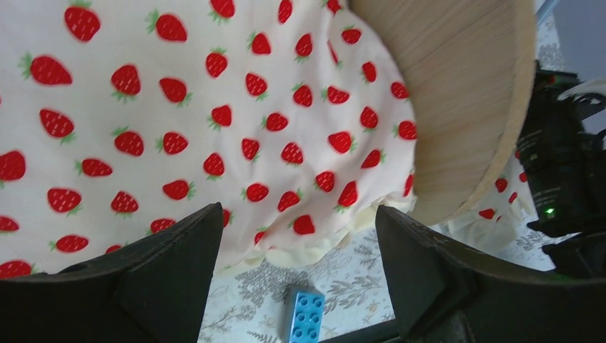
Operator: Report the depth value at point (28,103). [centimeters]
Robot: 16.3 centimeters.
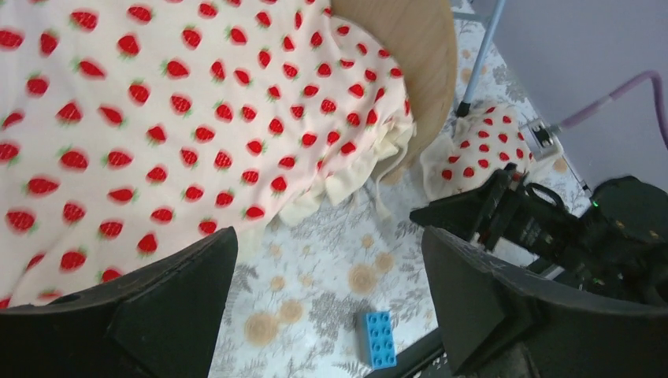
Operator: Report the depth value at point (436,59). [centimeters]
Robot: 32.7 centimeters.
